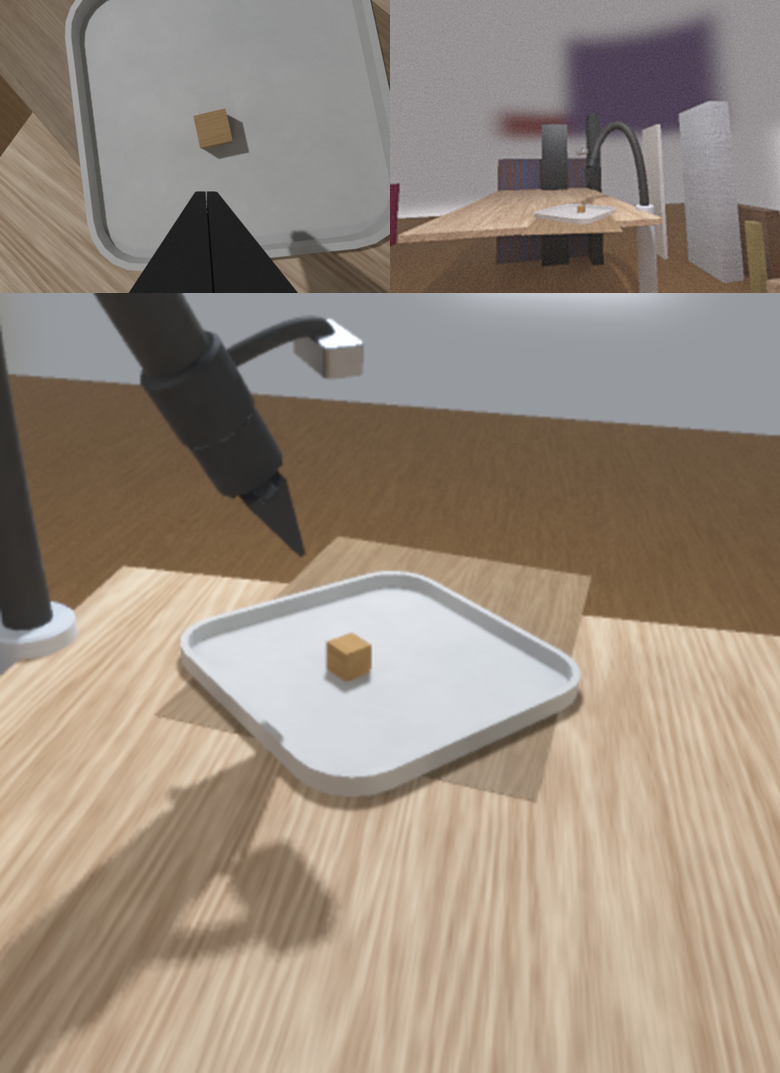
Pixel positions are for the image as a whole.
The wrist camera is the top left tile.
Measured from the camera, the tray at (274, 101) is 28.1 cm away.
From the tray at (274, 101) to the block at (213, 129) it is 7.6 cm.
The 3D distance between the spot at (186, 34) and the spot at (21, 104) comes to 115.8 cm.
